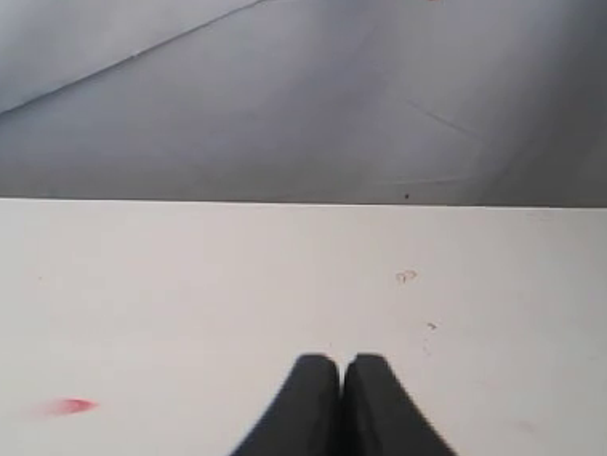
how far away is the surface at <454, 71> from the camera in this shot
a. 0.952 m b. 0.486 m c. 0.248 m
a. 0.952 m
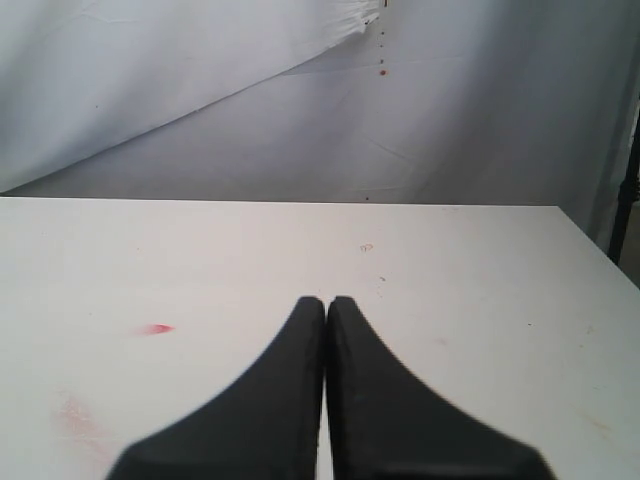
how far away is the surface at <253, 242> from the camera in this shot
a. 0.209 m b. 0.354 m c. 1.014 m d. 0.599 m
d. 0.599 m
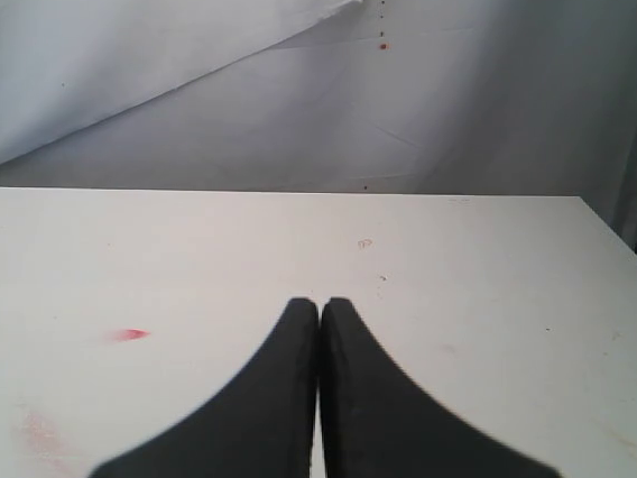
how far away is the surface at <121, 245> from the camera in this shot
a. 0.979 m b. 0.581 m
b. 0.581 m
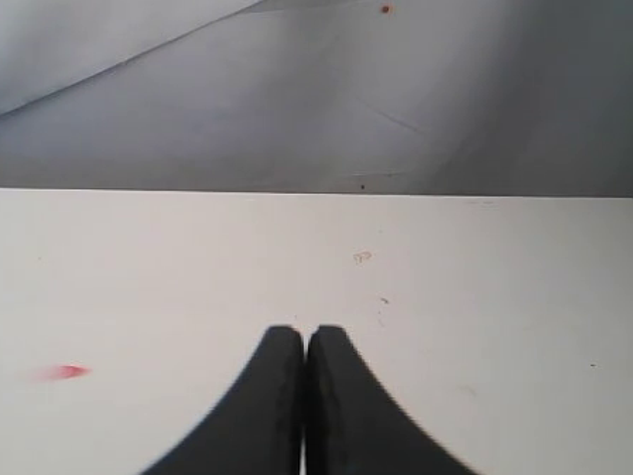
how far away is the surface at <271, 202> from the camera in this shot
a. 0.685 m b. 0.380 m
a. 0.685 m
